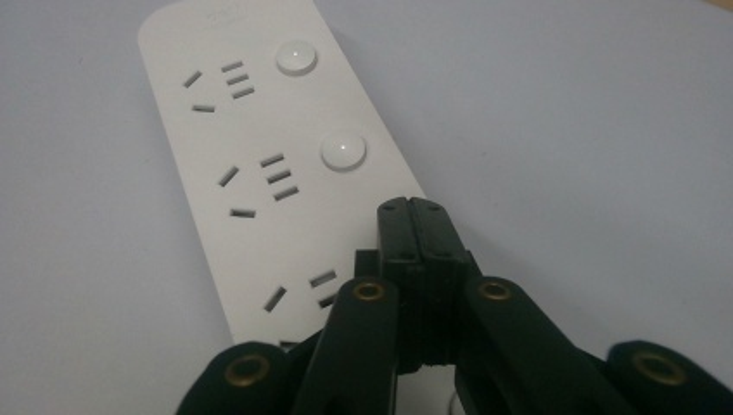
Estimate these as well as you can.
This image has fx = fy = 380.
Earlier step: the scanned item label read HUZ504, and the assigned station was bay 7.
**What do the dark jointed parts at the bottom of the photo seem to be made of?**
They seem to be made of plastic, with brass-coloured metal rings at the joints.

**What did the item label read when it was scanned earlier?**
The item label read HUZ504.

**Can you tell how far the white power strip located at 261,165 is from the camera?**
12.1 centimetres

**Camera-to-pixel 687,18 range?**
19.1 centimetres

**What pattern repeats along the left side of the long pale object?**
Groups of short, dark slots repeat along it, some angled and some stacked in parallel.

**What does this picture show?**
A closed black gripper is held over a white power strip with sockets and round buttons, lying on a plain pale surface.

